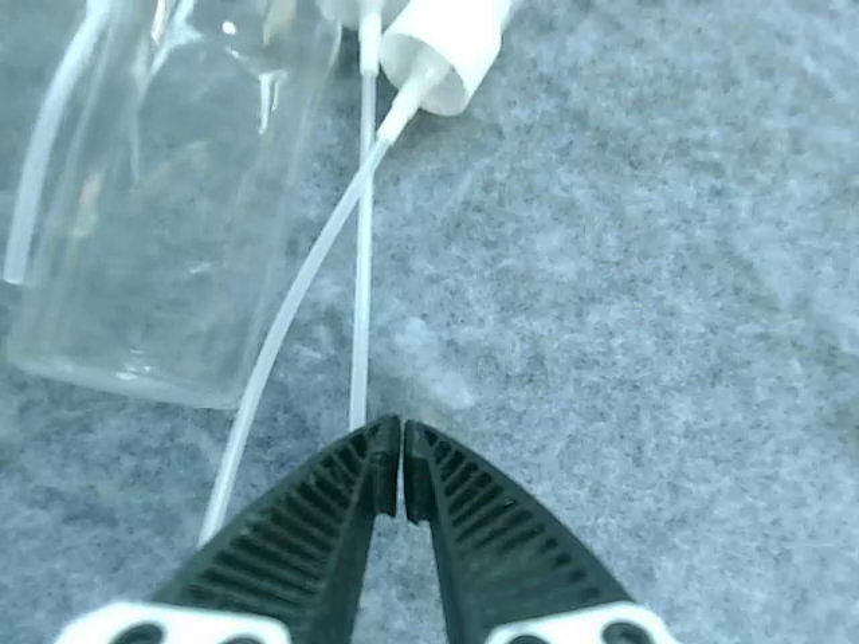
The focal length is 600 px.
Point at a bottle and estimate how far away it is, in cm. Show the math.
Pixel: (153, 282)
Endpoints: (66, 157), (290, 218)
Apparent size = sqrt((290 - 66)^2 + (218 - 157)^2) = 232 px
Physical size: about 5.5 cm
Depth = focal length * physical size / apparent size = 600 * 5.5 / 232 = 14.2 cm
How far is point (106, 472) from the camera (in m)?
0.131
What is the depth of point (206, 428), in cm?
13.3
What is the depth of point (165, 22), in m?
0.148
